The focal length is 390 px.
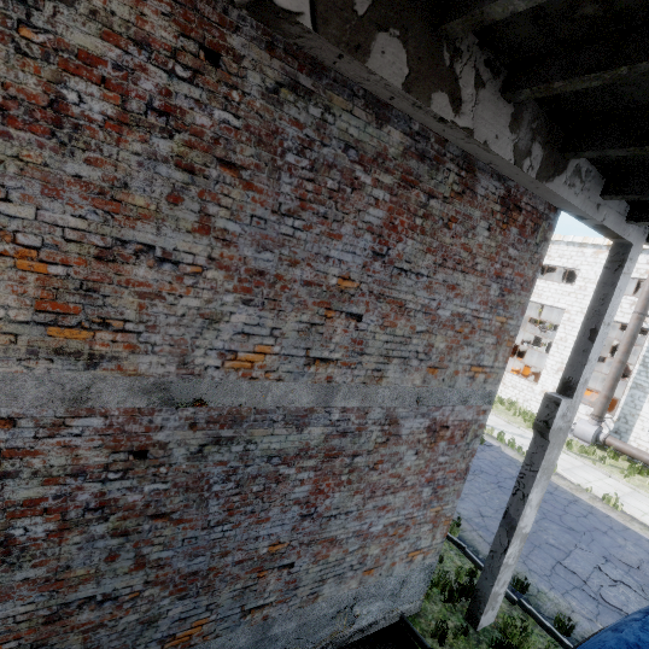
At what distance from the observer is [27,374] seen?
3054mm

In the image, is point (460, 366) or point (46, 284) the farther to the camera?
point (460, 366)

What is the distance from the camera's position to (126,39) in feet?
9.28

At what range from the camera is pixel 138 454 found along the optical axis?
12.1 ft

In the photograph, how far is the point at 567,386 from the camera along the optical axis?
6665 mm

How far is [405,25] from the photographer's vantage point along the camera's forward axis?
307 cm

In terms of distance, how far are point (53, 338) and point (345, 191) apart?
295 cm

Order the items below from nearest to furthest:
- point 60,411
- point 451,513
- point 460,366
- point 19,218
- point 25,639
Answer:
1. point 19,218
2. point 60,411
3. point 25,639
4. point 460,366
5. point 451,513

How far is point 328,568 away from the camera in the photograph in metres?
5.60

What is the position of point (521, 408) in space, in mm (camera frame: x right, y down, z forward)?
(12700, 5412, 24356)

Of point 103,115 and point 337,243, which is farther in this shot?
point 337,243

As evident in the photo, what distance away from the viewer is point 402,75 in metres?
3.17

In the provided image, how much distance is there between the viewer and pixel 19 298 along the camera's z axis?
2907 mm

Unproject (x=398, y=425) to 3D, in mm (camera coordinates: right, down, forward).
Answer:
(1080, 1464, 5527)

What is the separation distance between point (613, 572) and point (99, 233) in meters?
13.9

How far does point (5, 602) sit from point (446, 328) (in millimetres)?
5565

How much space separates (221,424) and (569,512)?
45.9 feet

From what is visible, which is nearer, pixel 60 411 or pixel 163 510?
pixel 60 411

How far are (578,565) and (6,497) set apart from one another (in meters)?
12.6

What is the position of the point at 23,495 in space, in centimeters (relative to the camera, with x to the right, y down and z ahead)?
(-252, 144, 327)

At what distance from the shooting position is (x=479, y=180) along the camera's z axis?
5.02 meters

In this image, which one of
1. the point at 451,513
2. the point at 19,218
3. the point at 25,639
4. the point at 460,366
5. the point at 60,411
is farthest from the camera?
the point at 451,513

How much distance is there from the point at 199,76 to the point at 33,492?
12.1 feet
